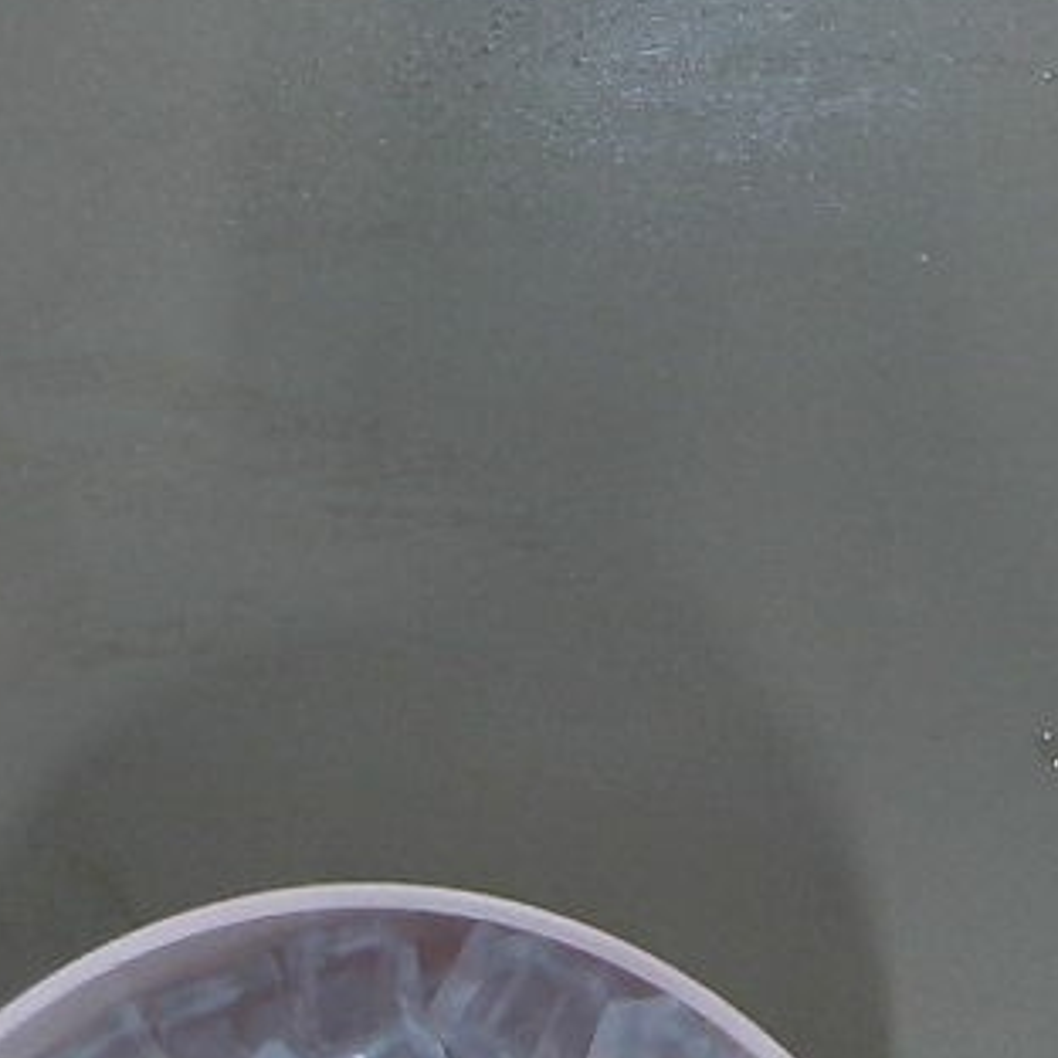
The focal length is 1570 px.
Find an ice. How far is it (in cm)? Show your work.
Position in the image: (517, 1008)
Edge pixels: (444, 976), (588, 1044)
Size in pixels = √((588 - 444)² + (1044 - 976)²) = 159 px
True size ≈ 2.8 cm
Depth = focal length · true size / size in pixels = 1570 · 2.8 / 159 = 27.6 cm
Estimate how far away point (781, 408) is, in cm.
35.9
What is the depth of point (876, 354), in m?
0.360
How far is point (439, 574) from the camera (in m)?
0.356
